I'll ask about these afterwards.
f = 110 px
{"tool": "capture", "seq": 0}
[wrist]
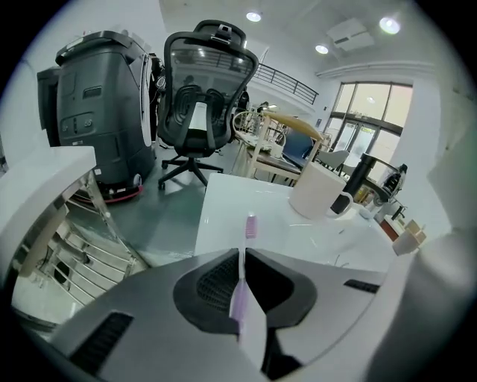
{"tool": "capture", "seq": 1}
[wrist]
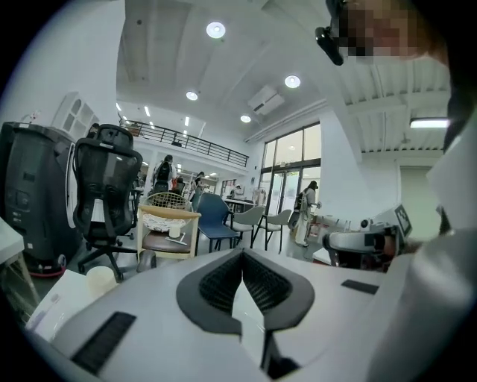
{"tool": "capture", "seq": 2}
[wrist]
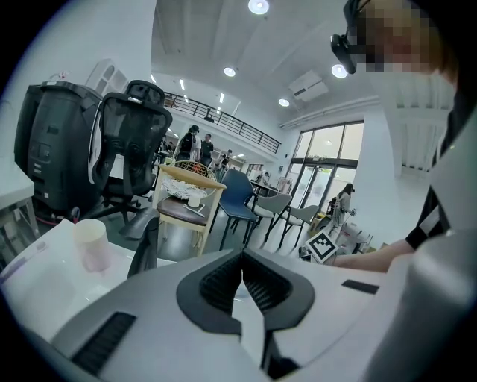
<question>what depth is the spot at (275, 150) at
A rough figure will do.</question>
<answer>Approximately 6215mm.</answer>
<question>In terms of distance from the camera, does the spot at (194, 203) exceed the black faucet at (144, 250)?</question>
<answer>Yes.</answer>
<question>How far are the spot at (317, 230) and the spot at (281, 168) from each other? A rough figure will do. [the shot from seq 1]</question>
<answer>Approximately 3224mm.</answer>
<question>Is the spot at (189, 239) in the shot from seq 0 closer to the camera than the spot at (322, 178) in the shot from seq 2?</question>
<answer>Yes.</answer>
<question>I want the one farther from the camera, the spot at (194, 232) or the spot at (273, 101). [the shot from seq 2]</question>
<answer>The spot at (273, 101).</answer>
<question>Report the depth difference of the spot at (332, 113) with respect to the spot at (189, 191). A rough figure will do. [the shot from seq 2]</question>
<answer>Approximately 2187mm.</answer>
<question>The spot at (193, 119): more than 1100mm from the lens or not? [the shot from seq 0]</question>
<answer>No.</answer>
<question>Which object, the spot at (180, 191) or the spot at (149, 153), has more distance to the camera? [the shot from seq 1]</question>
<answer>The spot at (149, 153).</answer>
